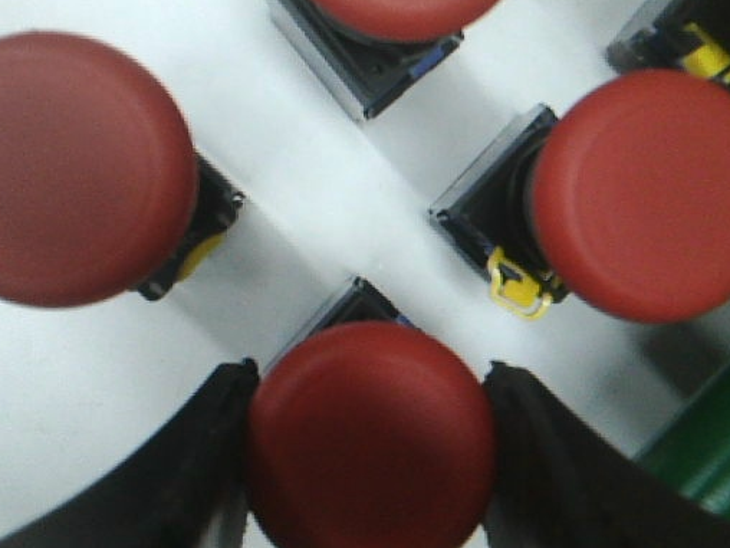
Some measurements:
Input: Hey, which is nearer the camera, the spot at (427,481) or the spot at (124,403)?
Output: The spot at (427,481).
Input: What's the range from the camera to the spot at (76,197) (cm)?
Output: 9.6 centimetres.
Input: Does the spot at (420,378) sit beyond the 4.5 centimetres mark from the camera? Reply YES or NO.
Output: YES.
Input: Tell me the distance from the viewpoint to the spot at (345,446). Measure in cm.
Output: 10.4 centimetres.
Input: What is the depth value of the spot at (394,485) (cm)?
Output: 10.4 centimetres.
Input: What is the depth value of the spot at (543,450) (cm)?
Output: 9.3 centimetres.
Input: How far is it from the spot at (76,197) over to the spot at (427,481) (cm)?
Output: 6.4 centimetres.
